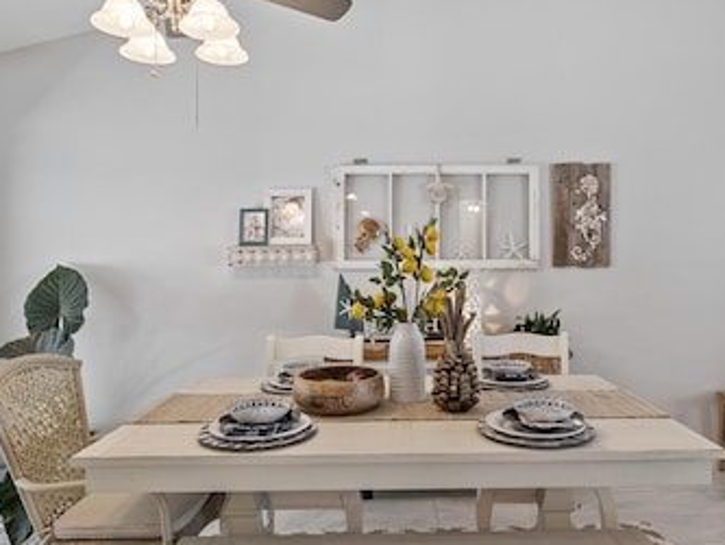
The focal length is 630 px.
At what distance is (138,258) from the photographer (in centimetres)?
369

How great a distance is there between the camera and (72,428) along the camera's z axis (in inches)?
92.2

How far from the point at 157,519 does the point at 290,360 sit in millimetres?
879

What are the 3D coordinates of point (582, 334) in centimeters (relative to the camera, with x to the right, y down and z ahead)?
(128, 35, 356)

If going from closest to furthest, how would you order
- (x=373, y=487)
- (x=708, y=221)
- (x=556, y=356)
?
(x=373, y=487), (x=556, y=356), (x=708, y=221)

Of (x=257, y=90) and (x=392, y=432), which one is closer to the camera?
(x=392, y=432)

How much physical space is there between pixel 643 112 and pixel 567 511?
242 cm

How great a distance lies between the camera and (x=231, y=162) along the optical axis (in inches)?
143

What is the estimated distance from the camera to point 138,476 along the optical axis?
162cm

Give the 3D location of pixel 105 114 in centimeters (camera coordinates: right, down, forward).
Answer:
(-146, -91, 365)

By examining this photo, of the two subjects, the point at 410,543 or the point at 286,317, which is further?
the point at 286,317

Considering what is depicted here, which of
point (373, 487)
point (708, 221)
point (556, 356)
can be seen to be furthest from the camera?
point (708, 221)

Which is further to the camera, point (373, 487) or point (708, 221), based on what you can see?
point (708, 221)

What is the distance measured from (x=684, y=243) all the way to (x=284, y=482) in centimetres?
291

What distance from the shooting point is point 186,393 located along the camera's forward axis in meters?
2.31

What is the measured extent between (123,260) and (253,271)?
743 millimetres

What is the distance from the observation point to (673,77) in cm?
347

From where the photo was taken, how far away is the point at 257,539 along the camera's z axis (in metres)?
1.82

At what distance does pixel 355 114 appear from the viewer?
11.8ft

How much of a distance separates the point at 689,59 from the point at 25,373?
3635mm

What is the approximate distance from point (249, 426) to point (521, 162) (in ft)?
7.85

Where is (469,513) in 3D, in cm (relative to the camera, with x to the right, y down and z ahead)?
(52, 115, 305)

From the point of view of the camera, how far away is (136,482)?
63.9 inches
